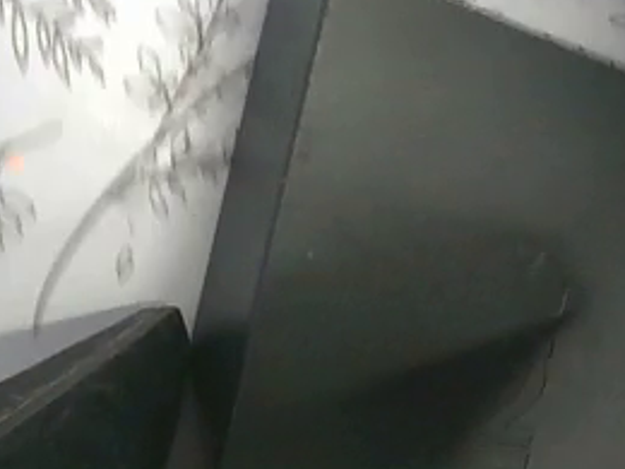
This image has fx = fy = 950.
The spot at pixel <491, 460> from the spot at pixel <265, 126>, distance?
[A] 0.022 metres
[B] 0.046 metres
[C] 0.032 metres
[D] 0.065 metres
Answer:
[D] 0.065 metres
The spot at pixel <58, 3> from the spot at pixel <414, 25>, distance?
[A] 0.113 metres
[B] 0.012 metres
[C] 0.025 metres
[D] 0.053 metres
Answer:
[D] 0.053 metres
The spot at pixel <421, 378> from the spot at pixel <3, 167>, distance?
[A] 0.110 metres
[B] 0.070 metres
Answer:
[B] 0.070 metres
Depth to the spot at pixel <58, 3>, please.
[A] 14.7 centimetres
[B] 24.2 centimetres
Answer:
[A] 14.7 centimetres
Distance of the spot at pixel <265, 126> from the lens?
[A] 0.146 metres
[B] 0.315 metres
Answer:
[A] 0.146 metres
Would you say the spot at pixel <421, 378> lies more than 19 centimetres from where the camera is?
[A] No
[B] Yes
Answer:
[A] No
